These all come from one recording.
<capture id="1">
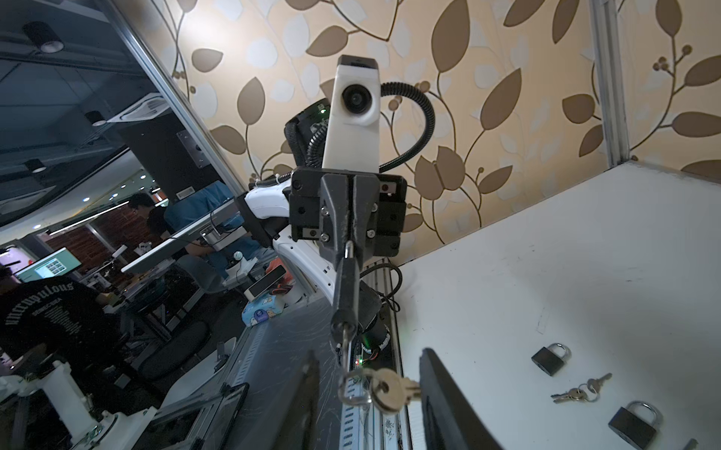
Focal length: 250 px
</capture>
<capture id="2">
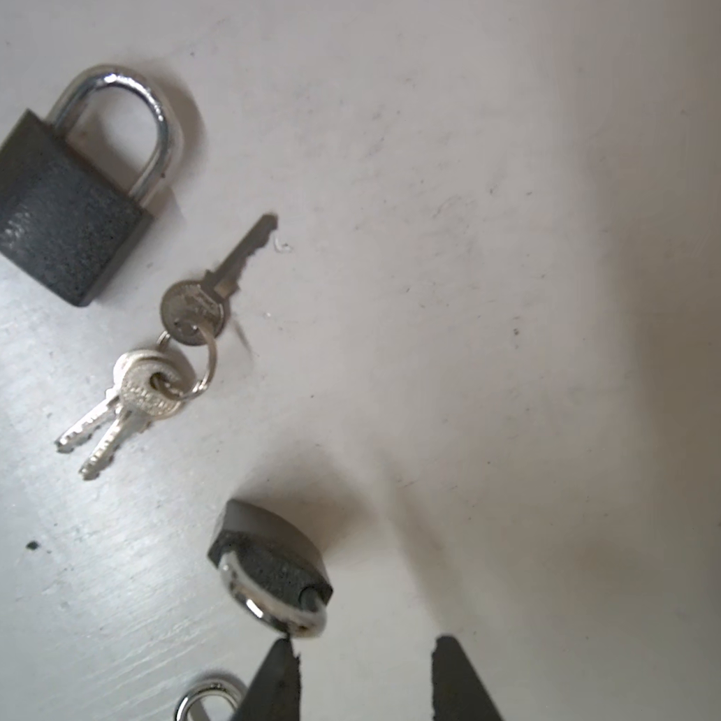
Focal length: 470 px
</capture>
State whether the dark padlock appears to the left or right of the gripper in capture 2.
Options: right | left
left
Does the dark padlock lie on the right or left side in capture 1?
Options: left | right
right
